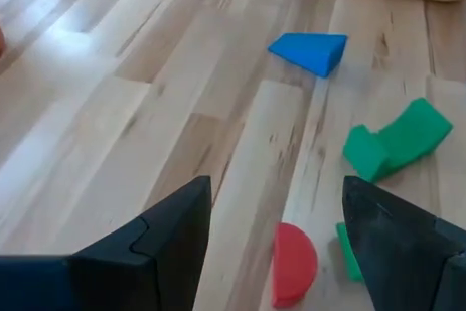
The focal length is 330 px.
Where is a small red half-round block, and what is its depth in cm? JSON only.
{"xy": [294, 264], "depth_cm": 15.9}
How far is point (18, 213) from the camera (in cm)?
20.8
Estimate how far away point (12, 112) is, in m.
0.256
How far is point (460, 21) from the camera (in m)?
0.314
